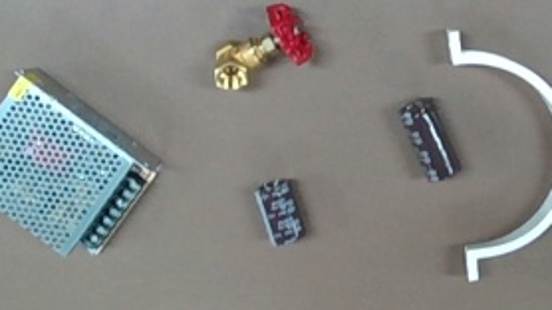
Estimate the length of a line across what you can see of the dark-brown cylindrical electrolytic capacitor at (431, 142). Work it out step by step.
Real span ≈ 6.5 cm
Edge pixels: (414, 99), (445, 177)
Span in pixels = sqrt((445 - 414)^2 + (177 - 99)^2) = 84 px
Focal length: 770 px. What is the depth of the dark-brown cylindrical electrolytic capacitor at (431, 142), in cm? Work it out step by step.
Distance = focal length * real span / span in pixels = 770 * 6.5 / 84 = 59.6 cm
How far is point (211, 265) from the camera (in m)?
0.639
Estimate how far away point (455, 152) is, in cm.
62.1
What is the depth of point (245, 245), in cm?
63.6
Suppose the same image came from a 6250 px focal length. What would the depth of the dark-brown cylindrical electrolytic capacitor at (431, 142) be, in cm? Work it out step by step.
Distance = focal length * real span / span in pixels = 6250 * 6.5 / 84 = 483.6 cm
